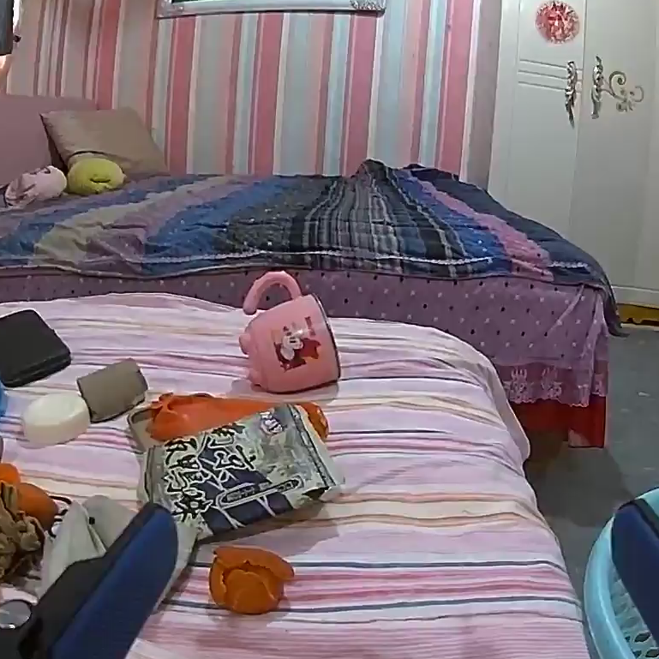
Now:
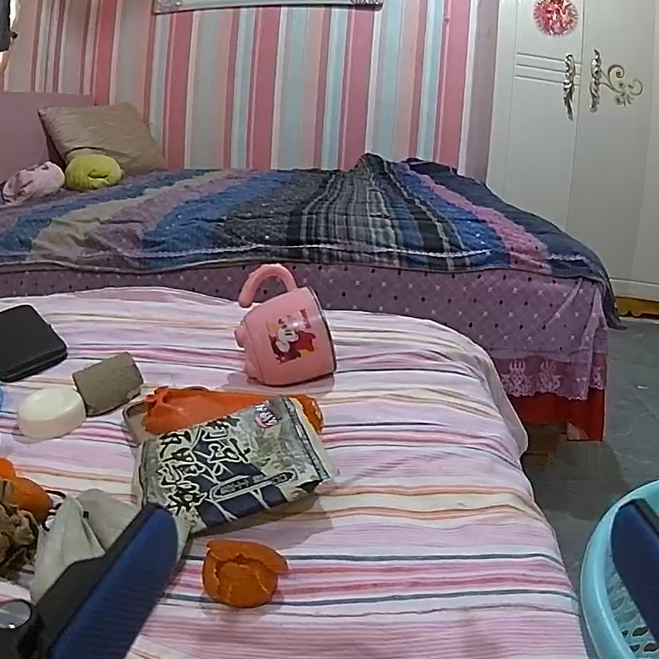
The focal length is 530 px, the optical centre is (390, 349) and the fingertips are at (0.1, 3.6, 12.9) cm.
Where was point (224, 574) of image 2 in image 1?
[231, 581]
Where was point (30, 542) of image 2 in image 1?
[36, 548]
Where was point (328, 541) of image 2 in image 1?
[334, 548]
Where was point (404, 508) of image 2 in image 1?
[409, 515]
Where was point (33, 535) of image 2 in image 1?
[39, 541]
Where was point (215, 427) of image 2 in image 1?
[221, 434]
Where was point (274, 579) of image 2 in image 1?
[281, 586]
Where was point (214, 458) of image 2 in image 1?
[220, 465]
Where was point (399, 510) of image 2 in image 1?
[405, 517]
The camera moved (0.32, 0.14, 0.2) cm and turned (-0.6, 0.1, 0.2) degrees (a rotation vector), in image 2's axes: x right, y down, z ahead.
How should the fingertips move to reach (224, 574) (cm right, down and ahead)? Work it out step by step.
Same point in image 1: (231, 581)
Lens distortion: too large to triangulate
Depth by eye ≈ 22.1 cm
Right of the camera ≈ -7.7 cm
Down from the camera ≈ 10.5 cm
From the fingertips = (right, down, depth) − fingertips = (-7.7, 10.5, 22.1) − (0.1, 3.6, 12.9) = (-7.8, 6.9, 9.2) cm
Would closing now pinch that exact spot? no
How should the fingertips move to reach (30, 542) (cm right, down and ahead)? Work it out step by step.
Same point in image 1: (36, 548)
Lens distortion: too large to triangulate
Depth by eye ≈ 21.6 cm
Right of the camera ≈ -18.9 cm
Down from the camera ≈ 10.1 cm
From the fingertips = (right, down, depth) − fingertips = (-18.9, 10.1, 21.6) − (0.1, 3.6, 12.9) = (-19.0, 6.5, 8.7) cm
Would closing now pinch that exact spot? no
